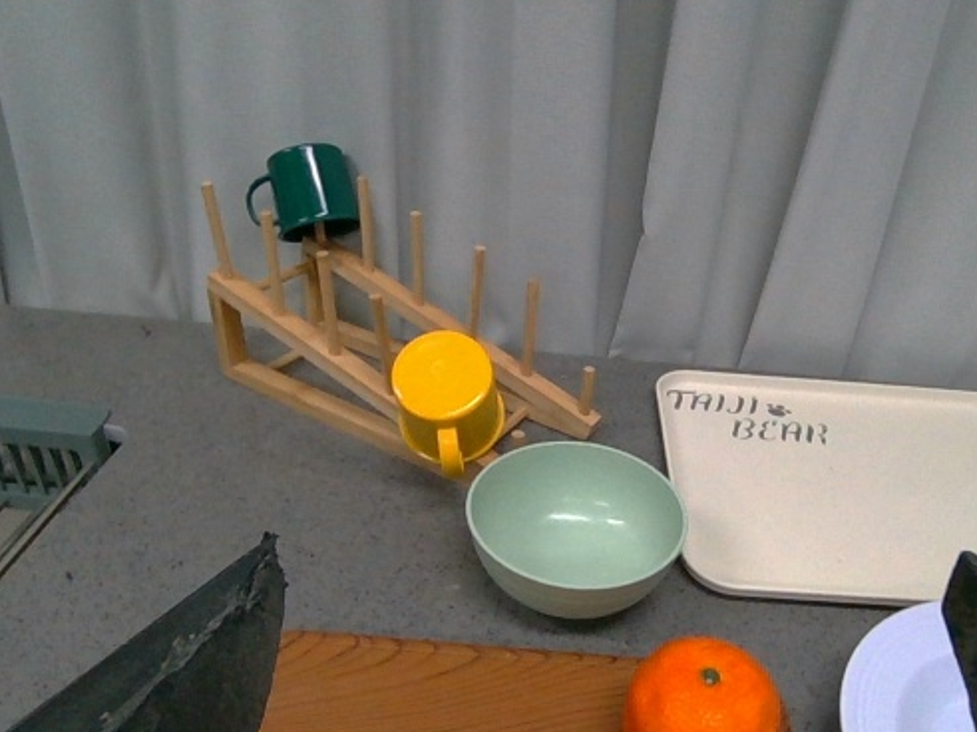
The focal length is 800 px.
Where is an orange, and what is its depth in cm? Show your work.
Location: (701, 723)
Edge pixels: (621, 726), (782, 726)
Size in pixels = 782 - 621 = 161 px
Actual size ≈ 7.3 cm
Distance = focal length · actual size / size in pixels = 800 · 7.3 / 161 = 36.3 cm
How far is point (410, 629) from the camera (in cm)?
48.0
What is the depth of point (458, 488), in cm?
59.6
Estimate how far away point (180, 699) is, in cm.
7.4
